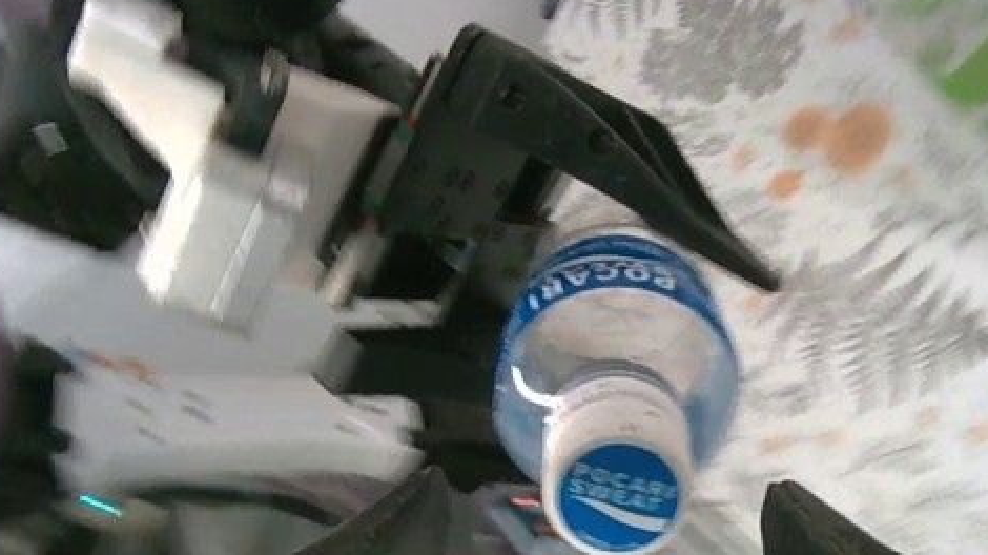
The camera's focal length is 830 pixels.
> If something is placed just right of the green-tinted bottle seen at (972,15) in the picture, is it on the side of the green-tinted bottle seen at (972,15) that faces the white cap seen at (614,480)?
No
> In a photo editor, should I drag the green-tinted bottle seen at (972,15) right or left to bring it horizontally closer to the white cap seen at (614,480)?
Left
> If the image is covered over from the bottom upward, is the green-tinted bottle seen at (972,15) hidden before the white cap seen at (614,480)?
No
